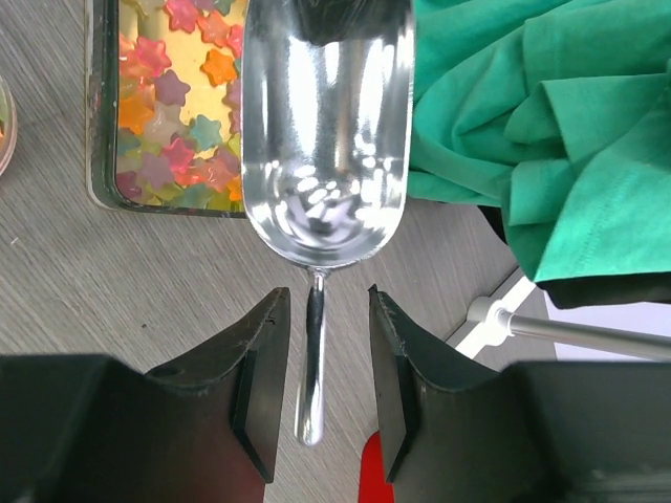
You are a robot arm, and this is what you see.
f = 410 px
distance camera to the spot at (388,153) (inches)	5.5
distance camera to the spot at (519,392) (inches)	1.4
distance camera to the spot at (501,111) (inches)	12.3
distance camera to the shiny metal scoop at (325,136) (inches)	5.5
distance camera to the spot at (366,202) (inches)	5.6
distance camera to the spot at (347,139) (inches)	5.5
